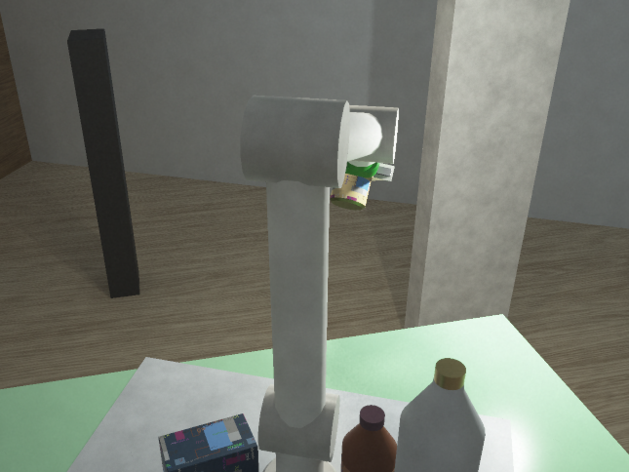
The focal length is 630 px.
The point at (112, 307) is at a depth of 264.1 centimetres.
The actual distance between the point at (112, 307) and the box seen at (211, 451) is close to 194.7 centimetres.
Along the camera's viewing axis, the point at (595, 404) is 221.1 centimetres out.
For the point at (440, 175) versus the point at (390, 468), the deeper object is the point at (440, 175).
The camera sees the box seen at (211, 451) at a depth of 83.3 centimetres.
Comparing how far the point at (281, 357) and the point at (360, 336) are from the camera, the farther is the point at (360, 336).
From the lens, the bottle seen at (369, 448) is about 75.8 centimetres away.
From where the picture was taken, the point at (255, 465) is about 85.8 centimetres away.
